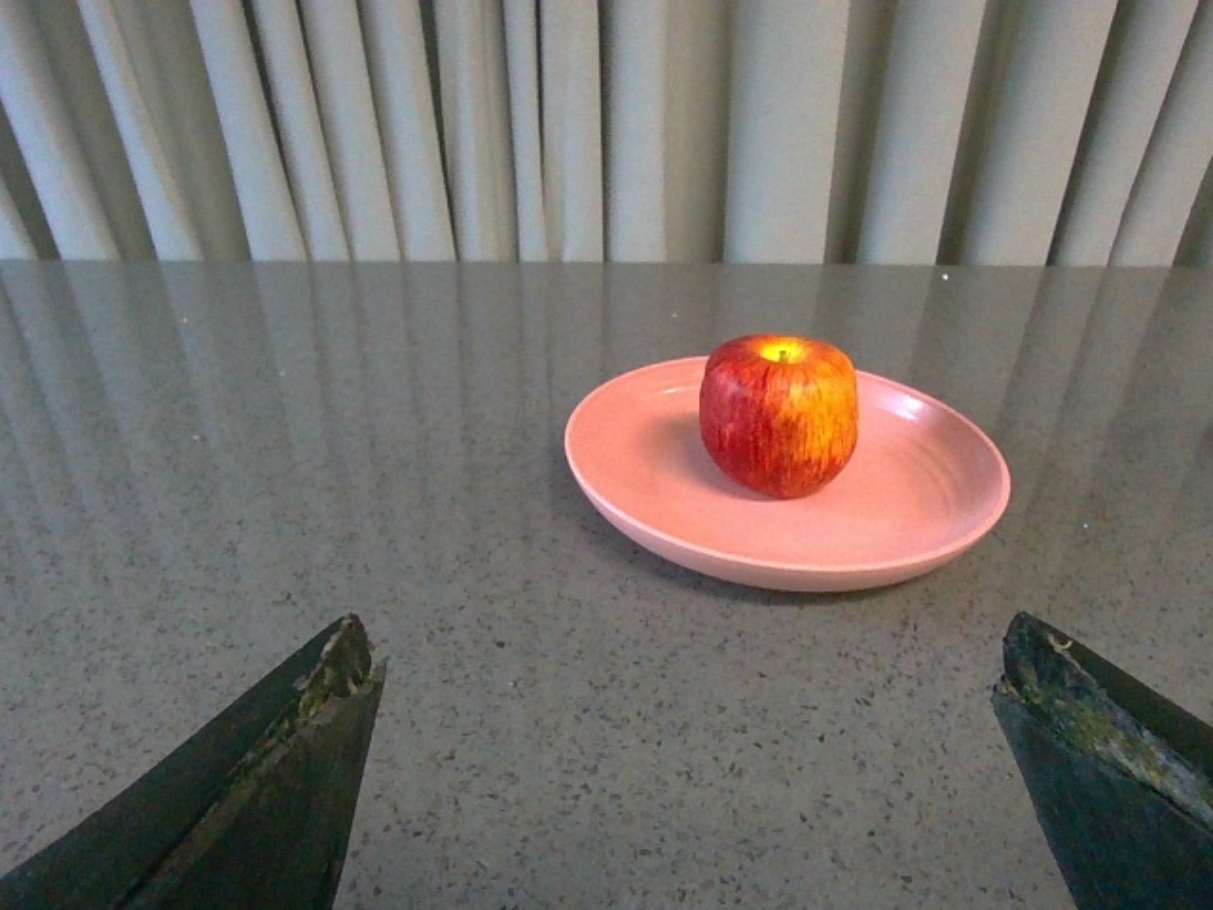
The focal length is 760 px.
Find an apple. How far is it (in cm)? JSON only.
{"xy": [778, 393], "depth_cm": 30.5}
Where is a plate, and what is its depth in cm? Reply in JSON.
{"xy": [920, 491], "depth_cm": 34.3}
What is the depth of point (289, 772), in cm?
7.8
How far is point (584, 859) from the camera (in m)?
0.196
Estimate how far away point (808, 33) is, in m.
0.613
